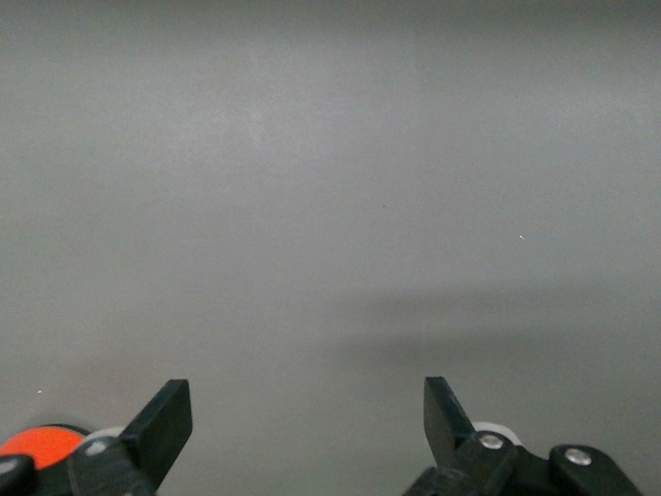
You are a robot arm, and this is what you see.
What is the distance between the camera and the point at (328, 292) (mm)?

549

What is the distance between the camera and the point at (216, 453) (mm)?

582

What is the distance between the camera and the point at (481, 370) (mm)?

560

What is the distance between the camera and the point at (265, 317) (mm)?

555

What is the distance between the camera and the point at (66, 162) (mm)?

530

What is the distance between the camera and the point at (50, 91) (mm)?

518

